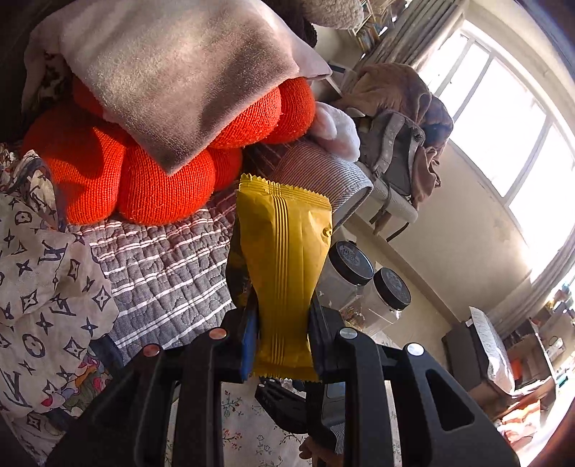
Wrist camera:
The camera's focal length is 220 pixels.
Q1. I wonder if pixel (443, 364) is further away from the camera than the yellow snack wrapper at (283, 258).
A. No B. Yes
A1. B

Q2. Please report the distance between the lens and pixel (186, 100).
A. 0.05 metres B. 0.11 metres
A2. B

Q3. How do pixel (217, 143) and the beige cloth at (172, 68) compare, which is closer to the camera?
A. the beige cloth at (172, 68) B. pixel (217, 143)
A3. A

